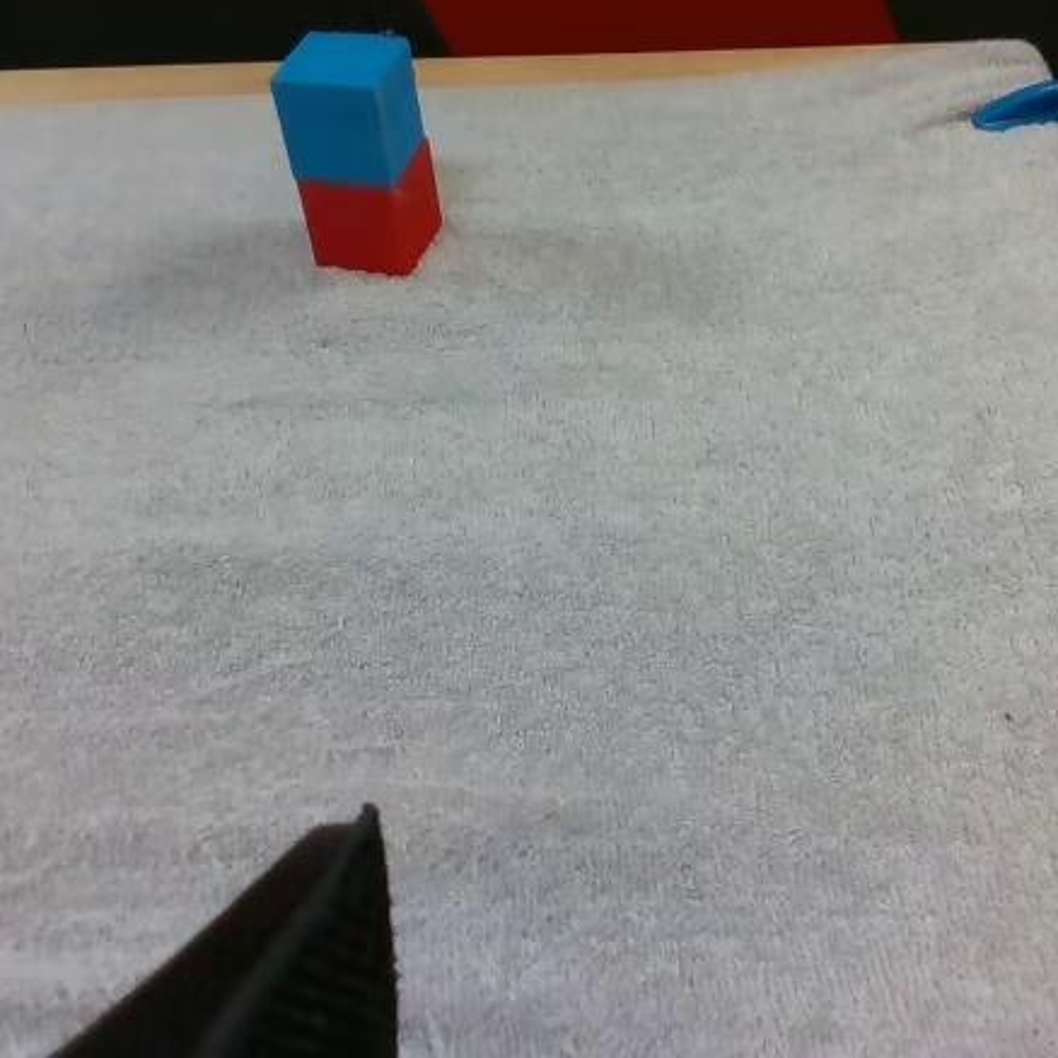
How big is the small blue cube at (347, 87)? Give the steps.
Real size ≈ 5.4 cm
Opposite edges: (347, 35), (347, 182)
Size in pixels = 182 - 35 = 147 px
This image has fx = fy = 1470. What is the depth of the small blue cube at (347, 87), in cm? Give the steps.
Depth = focal length * real size / size in pixels = 1470 * 5.4 / 147 = 54.0 cm
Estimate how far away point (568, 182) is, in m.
0.62
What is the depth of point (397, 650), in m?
0.43
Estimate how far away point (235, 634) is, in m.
0.44
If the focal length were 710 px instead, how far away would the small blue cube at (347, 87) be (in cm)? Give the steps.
Depth = focal length * real size / size in pixels = 710 * 5.4 / 147 = 26.1 cm
